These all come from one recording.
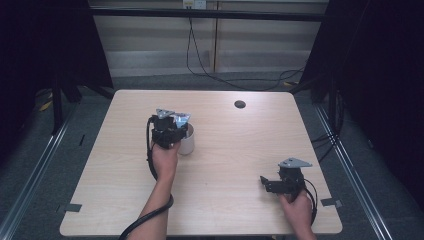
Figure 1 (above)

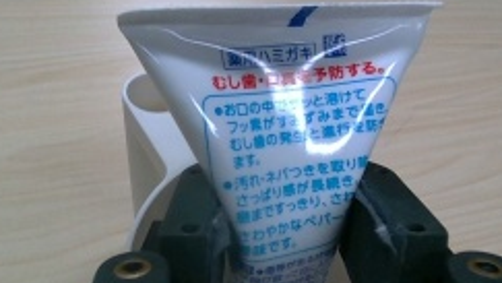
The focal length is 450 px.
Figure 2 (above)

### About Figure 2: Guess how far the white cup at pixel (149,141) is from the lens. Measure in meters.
0.131 metres

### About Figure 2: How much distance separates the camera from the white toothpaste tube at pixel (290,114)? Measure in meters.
0.086 metres

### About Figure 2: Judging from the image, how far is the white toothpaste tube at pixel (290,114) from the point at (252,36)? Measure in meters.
0.016 metres

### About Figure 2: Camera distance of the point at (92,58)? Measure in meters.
0.299 metres

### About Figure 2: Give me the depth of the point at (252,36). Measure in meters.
0.084 metres

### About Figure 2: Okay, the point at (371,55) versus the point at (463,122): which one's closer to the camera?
The point at (371,55)

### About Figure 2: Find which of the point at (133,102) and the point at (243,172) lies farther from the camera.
The point at (133,102)

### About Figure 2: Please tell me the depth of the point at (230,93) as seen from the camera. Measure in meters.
0.085 metres

